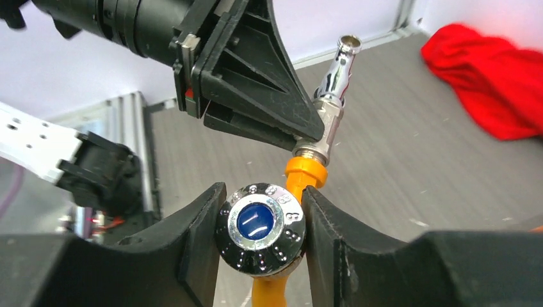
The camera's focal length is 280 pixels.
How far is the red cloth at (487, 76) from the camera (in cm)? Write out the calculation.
True span ≈ 14.9 cm
Opposite edges: (472, 117), (502, 38)
Span in the image = √((502 − 472)² + (117 − 38)²) = 85 px
Distance = focal length × true span / span in the image = 280 × 14.9 / 85 = 49.1 cm
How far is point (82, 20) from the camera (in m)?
0.176
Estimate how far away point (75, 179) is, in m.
0.353
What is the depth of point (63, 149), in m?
0.348
